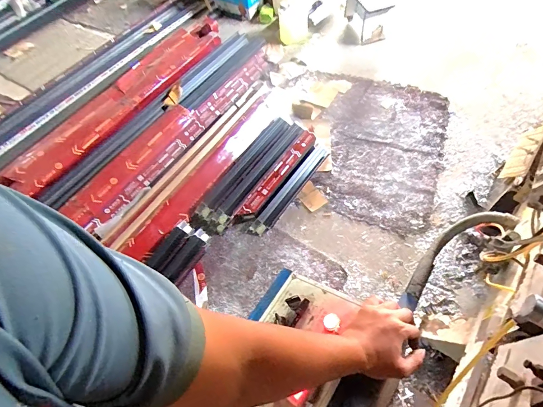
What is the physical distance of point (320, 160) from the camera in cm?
192.3

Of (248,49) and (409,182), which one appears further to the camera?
(248,49)

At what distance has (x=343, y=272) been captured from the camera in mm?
1566

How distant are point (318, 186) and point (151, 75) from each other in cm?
143.1

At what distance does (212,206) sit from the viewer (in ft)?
5.57

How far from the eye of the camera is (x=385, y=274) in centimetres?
155.7

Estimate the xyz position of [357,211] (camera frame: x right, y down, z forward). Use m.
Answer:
(0.459, 0.044, 1.762)

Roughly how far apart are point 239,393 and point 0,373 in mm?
206

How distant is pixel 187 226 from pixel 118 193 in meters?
0.48

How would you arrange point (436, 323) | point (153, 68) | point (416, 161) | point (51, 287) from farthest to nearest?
point (153, 68) → point (416, 161) → point (436, 323) → point (51, 287)

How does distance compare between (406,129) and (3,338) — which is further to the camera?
(406,129)

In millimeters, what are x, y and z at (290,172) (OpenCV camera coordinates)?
(104, -173, 1823)

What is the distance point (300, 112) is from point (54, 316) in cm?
211.5

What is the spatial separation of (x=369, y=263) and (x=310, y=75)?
142.3 cm

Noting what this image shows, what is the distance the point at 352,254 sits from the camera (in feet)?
5.29

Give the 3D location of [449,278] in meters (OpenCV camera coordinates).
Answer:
(0.836, 0.354, 1.541)

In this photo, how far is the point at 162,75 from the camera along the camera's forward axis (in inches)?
89.33

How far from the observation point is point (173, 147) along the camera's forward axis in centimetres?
199.8

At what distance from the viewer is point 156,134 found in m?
2.01

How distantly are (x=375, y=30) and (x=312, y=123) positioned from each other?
43.59 inches

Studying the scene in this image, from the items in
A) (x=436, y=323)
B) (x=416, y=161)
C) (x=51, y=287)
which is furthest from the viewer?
(x=416, y=161)

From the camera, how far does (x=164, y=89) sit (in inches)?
86.92

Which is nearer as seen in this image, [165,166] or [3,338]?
[3,338]
